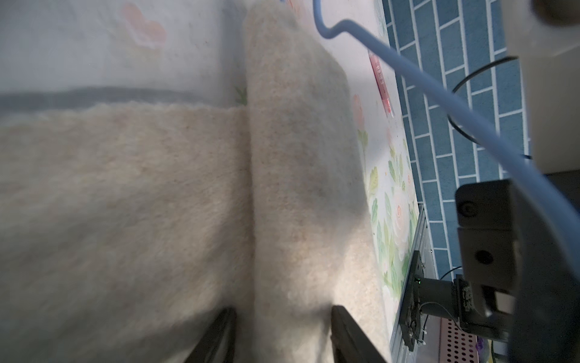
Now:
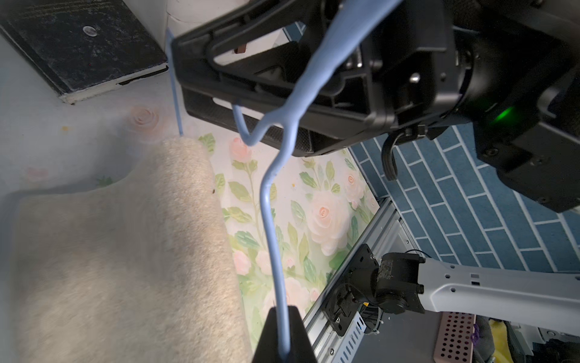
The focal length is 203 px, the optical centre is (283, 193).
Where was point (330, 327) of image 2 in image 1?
[403, 341]
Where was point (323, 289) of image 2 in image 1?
[400, 299]
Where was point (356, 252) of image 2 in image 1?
[413, 259]
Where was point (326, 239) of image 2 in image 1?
[400, 242]
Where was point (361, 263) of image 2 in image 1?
[417, 270]
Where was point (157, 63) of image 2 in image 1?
out of view
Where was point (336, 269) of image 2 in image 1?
[404, 276]
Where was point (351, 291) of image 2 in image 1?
[420, 302]
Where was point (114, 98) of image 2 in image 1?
out of view
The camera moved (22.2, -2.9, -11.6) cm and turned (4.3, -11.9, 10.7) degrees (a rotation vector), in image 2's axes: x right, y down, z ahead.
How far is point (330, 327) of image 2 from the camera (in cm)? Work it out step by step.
In image 1: (403, 341)
Lens distortion: small, but non-square pixels can throw off triangulation
Depth by eye ≈ 39.2 cm
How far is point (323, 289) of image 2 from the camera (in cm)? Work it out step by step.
In image 1: (400, 299)
Lens distortion: small, but non-square pixels can throw off triangulation
Depth by eye ≈ 40.9 cm
